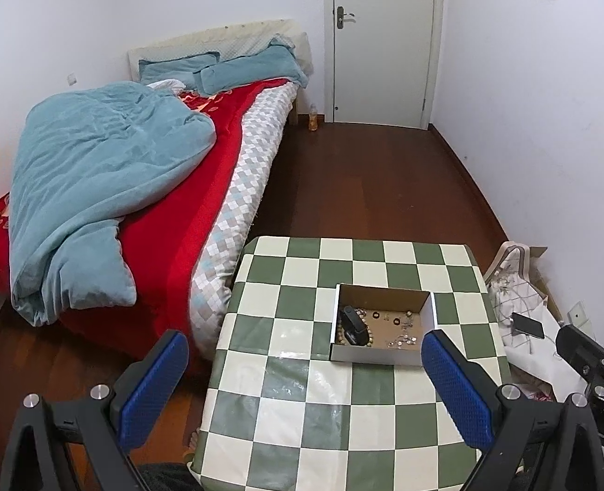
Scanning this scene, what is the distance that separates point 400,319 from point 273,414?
29.1 centimetres

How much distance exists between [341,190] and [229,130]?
2.416ft

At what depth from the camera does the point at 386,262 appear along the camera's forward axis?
2.011ft

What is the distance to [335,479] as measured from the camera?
1.032ft

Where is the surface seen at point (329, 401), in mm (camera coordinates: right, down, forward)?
(44, 251, 409)

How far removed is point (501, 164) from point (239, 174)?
129.6cm

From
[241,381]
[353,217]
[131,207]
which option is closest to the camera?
[241,381]

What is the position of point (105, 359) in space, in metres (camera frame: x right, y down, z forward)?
(-0.767, 0.441, 0.848)

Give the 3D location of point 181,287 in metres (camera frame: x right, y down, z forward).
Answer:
(-0.243, 0.085, 0.536)

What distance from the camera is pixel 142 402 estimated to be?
2.75 inches

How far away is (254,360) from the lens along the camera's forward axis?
46.4 centimetres

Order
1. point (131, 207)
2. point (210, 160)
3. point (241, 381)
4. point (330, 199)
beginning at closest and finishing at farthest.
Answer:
point (241, 381), point (131, 207), point (210, 160), point (330, 199)

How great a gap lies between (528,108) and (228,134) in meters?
1.328

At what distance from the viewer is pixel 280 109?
1336 mm

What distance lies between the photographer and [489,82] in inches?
45.37

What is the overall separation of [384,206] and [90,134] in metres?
1.375

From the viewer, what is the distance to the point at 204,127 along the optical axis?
0.888 m

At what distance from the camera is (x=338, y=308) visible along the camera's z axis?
473 millimetres

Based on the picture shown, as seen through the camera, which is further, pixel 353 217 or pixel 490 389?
pixel 353 217

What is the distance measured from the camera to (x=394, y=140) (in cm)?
202.9

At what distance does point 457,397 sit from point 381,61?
2377 mm

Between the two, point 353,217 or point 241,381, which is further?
point 353,217

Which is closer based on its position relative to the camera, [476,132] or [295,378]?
[295,378]
